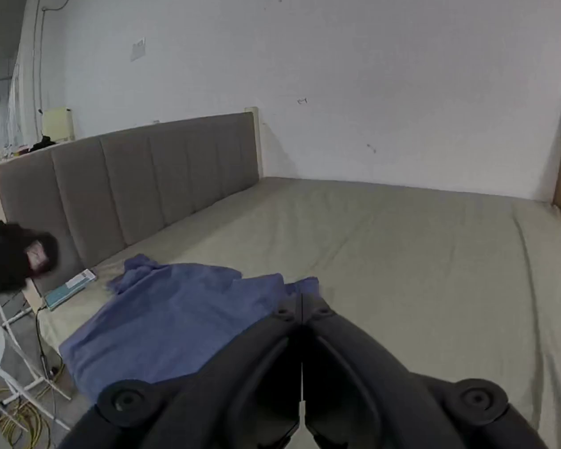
- The spot at [348, 309] — depth? Answer in millimetres. Just the number.
= 437
- The spot at [303, 76] — depth? Answer in millimetres. Just the number.
= 1035
- The spot at [155, 75] — depth? Answer in millimetres. Just the number.
= 1449
- The spot at [286, 107] — depth? Answer in millimetres. Just the number.
= 1144
- The spot at [272, 108] — depth? Answer in millimetres. Just the number.
= 1180
- The spot at [119, 312] — depth? Answer in millimetres. Just the number.
= 430
